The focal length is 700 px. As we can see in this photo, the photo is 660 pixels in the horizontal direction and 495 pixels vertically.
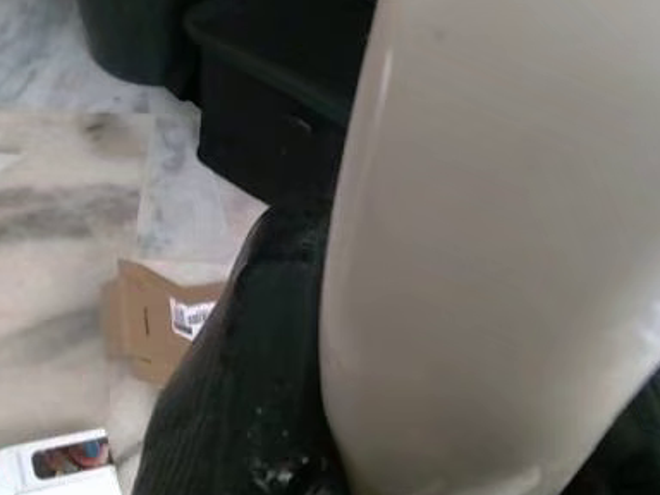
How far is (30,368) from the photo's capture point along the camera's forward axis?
0.82 meters

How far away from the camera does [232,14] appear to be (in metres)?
0.86

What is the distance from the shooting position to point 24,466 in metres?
0.70

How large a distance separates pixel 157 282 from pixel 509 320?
31.90 inches

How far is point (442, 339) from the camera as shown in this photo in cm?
7.9

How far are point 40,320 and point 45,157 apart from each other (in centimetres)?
26.4

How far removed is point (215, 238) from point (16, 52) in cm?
48.4

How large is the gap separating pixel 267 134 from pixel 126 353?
1.061ft

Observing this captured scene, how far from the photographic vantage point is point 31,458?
0.71m

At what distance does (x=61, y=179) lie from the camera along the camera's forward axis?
0.97 m

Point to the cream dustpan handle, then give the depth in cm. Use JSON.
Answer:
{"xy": [576, 117], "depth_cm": 6.2}

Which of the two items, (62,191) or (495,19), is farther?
(62,191)

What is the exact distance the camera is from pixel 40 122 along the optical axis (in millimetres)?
1023

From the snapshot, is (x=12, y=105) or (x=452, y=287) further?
(x=12, y=105)

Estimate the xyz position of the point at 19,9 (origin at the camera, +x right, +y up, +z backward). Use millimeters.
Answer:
(-528, 405, -1161)

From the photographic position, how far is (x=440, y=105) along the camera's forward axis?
67mm

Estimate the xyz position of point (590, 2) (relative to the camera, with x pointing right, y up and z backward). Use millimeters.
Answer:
(21, 20, -58)
